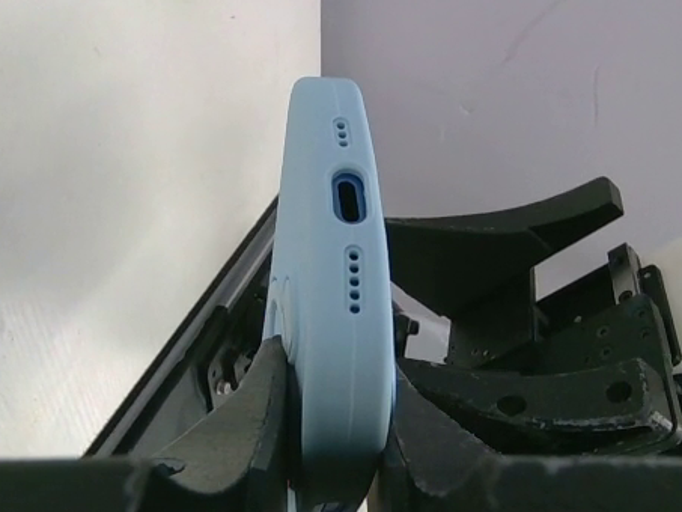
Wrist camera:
In this image, the depth of the phone case at (339, 274) is roughly 93 millimetres.
Between pixel (44, 386) and pixel (633, 62), the one that comes first in depth is pixel (44, 386).
Pixel (94, 204) has a depth from the camera of 312 millimetres.
Pixel (152, 360) has a depth from the camera of 407 millimetres.
